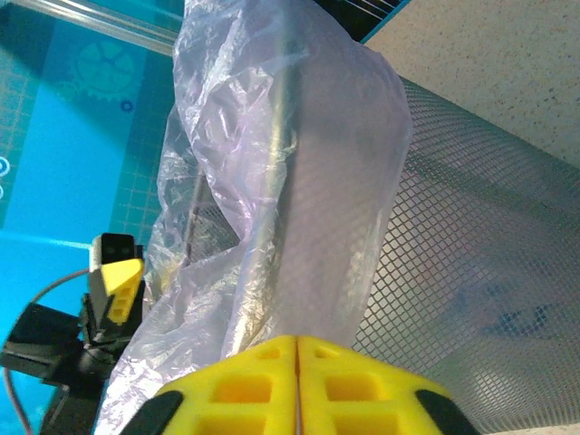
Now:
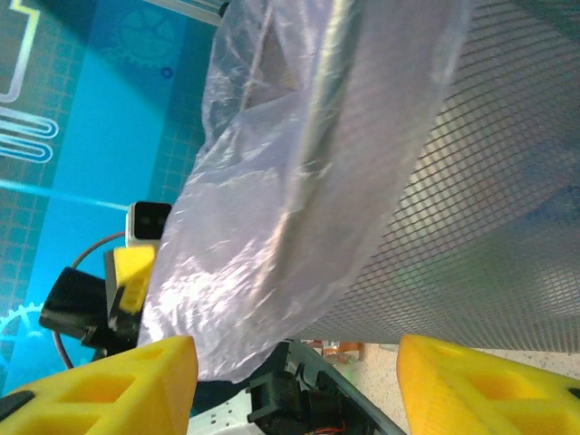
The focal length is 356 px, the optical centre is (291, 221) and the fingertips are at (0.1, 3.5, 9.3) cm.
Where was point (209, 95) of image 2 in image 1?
[164, 173]
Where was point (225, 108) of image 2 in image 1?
[180, 185]
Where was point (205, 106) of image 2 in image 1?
[160, 183]
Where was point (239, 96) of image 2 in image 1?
[194, 174]
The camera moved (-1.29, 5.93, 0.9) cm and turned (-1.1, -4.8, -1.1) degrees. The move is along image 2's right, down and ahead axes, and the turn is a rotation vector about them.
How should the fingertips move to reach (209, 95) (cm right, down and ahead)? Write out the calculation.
Same point in image 1: (164, 173)
Lens distortion: small
Corrected for the turn = (164, 173) rotated by (1.1, 4.8, 1.1) degrees = (197, 165)
Disparity in y = 165 - 95 = 70 px
Pixels from centre = 165 - 221 = -56 px
Depth = (focal length * move down - pixels from centre * move ahead) / disparity = (356 * 5.93 - (-56) * 0.9) / 70 = (2111.08 - (-50.4)) / 70 = 2161.48 / 70 = 30.9 cm
Right of the camera = (x - centre x) * depth / focal length = (209 - 291) * 30.9 / 356 = -7.1 cm
Down from the camera = (y - centre y) * depth / focal length = (95 - 221) * 30.9 / 356 = -10.9 cm
Offset = (right, down, depth) - fingertips = (-7.1, -10.9, 30.9) - (0.1, 3.5, 9.3) = (-7.2, -14.4, 21.6) cm
Would closing now pinch that exact spot? no
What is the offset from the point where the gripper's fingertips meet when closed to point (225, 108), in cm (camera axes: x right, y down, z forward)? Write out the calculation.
Same point in image 1: (180, 185)
Lens distortion: small
Corrected for the turn = (180, 185) rotated by (1.1, 4.8, 1.1) degrees = (213, 177)
Disparity in y = 177 - 108 = 69 px
Pixels from centre = 177 - 221 = -44 px
Depth = (focal length * move down - pixels from centre * move ahead) / disparity = (356 * 5.93 - (-44) * 0.9) / 69 = (2111.08 - (-39.6)) / 69 = 2150.68 / 69 = 31.2 cm
Right of the camera = (x - centre x) * depth / focal length = (225 - 291) * 31.2 / 356 = -5.8 cm
Down from the camera = (y - centre y) * depth / focal length = (108 - 221) * 31.2 / 356 = -9.9 cm
Offset = (right, down, depth) - fingertips = (-5.8, -9.9, 31.2) - (0.1, 3.5, 9.3) = (-5.9, -13.4, 21.9) cm
Would closing now pinch that exact spot? no
